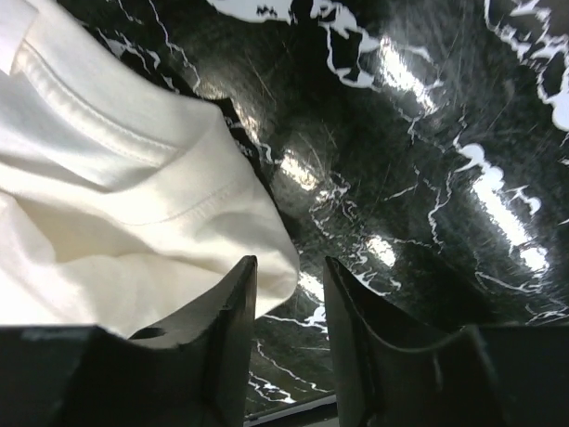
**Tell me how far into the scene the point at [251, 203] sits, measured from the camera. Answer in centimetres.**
The camera is 16.3 cm from the point at [251, 203].

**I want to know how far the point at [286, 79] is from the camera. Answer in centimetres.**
The depth is 13.3 cm.

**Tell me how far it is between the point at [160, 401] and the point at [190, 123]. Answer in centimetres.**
roughly 10.9 cm

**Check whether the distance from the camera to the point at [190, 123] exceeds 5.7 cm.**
Yes.

